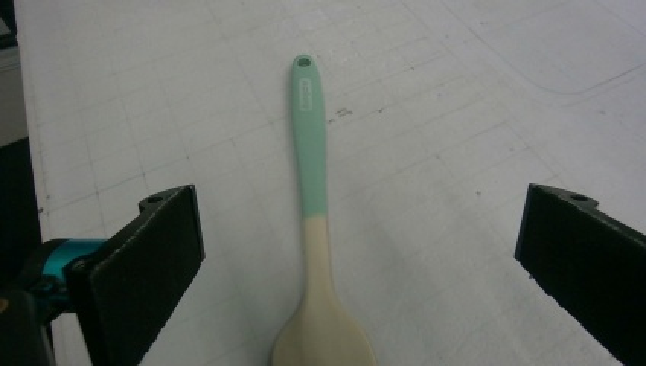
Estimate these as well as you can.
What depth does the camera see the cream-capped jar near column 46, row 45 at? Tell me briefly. I don't see the cream-capped jar anywhere in the frame.
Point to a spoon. column 316, row 229
